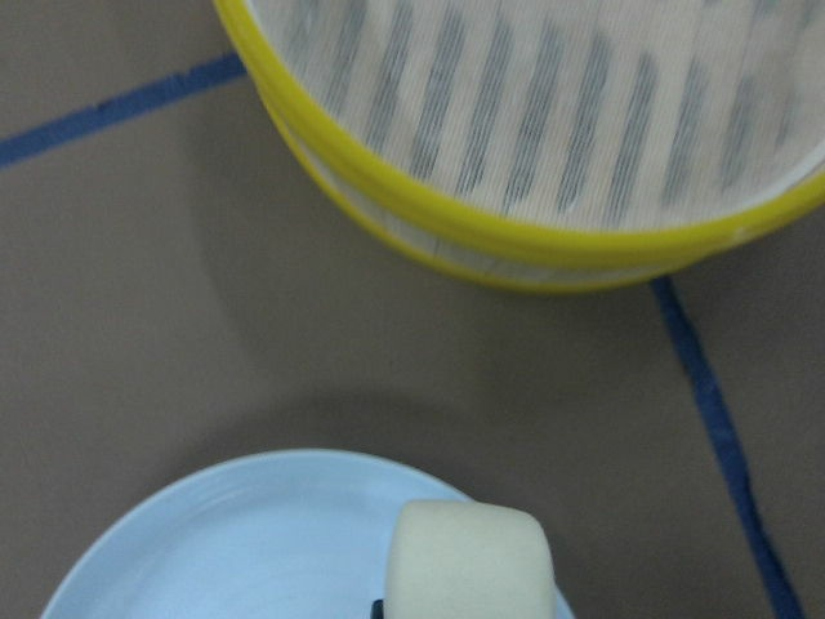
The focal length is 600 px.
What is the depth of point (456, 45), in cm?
20.4
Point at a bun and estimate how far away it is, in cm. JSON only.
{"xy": [472, 560], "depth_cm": 11.1}
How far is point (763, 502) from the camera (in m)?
0.220
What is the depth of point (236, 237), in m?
0.225
